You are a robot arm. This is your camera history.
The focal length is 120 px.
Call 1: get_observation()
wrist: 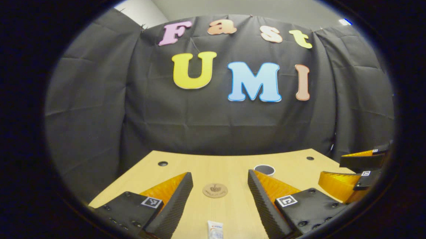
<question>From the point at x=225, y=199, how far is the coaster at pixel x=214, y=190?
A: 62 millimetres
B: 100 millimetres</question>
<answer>A</answer>
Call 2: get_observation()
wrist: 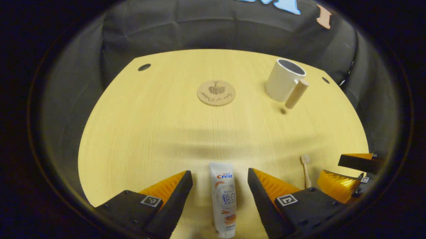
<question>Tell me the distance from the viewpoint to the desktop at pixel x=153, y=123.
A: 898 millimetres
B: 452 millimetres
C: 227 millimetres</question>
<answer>C</answer>
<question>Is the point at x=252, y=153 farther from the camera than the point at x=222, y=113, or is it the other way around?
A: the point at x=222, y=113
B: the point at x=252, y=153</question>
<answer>A</answer>
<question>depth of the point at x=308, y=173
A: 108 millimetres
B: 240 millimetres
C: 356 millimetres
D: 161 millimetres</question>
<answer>D</answer>
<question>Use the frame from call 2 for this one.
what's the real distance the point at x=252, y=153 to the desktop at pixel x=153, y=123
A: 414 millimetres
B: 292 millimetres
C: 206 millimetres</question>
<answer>C</answer>
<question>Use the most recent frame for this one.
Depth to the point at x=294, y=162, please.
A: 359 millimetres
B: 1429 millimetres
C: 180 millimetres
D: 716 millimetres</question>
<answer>C</answer>
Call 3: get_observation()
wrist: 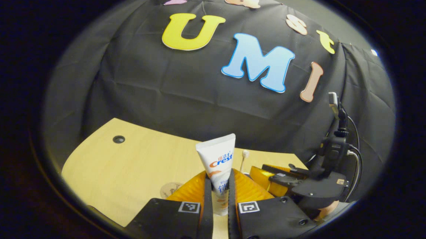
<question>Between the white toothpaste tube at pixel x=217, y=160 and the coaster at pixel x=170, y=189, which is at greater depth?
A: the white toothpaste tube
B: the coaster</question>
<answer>B</answer>
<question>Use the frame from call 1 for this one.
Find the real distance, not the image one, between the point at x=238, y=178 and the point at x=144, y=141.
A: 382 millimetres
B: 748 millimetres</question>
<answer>B</answer>
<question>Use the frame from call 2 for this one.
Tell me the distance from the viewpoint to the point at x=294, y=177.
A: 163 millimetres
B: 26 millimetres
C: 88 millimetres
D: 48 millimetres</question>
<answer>A</answer>
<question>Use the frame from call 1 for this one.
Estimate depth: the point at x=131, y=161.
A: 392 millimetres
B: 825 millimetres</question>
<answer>B</answer>
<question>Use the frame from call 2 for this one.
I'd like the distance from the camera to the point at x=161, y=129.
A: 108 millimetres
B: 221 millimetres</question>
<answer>B</answer>
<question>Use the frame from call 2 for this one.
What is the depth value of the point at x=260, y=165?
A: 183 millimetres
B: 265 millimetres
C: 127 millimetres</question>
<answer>A</answer>
